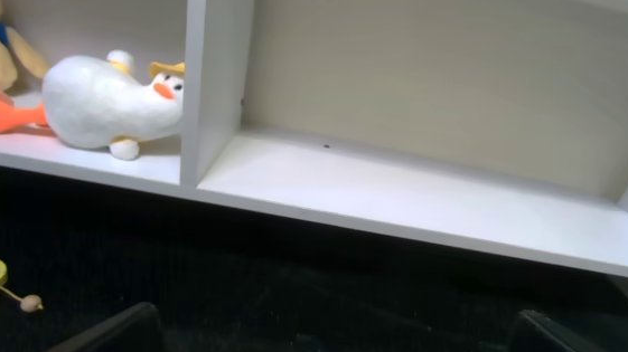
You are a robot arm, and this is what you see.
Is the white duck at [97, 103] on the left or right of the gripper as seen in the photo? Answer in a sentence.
To bring the tool in line with the white duck at [97, 103], nudge it left.
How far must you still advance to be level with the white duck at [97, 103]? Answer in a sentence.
Ignoring sideways offset, the white duck at [97, 103] is ahead of the fingertips along the gripper's axis by 21 cm.
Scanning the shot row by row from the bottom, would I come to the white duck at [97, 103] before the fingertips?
No.
